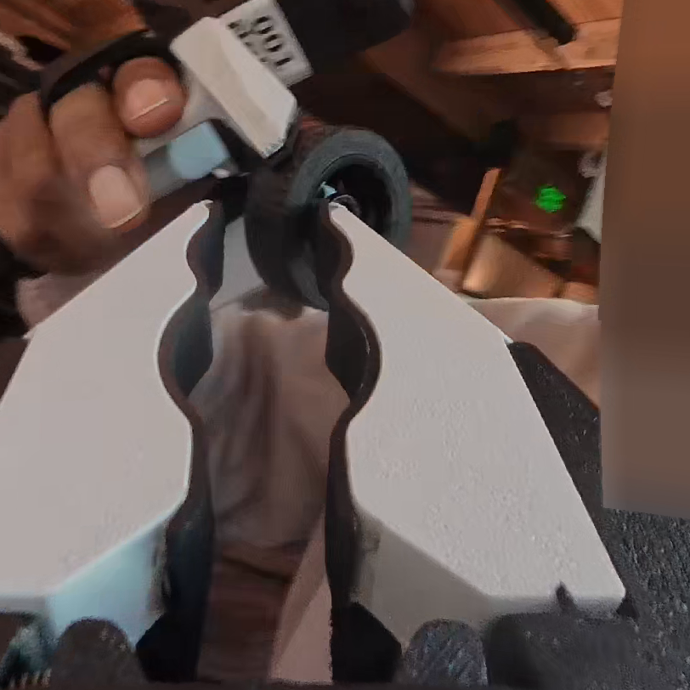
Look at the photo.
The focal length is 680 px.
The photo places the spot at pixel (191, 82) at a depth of 17 centimeters.
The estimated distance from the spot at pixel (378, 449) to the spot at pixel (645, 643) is 3 centimeters.
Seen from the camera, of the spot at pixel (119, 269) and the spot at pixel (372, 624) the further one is the spot at pixel (372, 624).
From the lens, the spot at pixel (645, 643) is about 7 centimeters away.
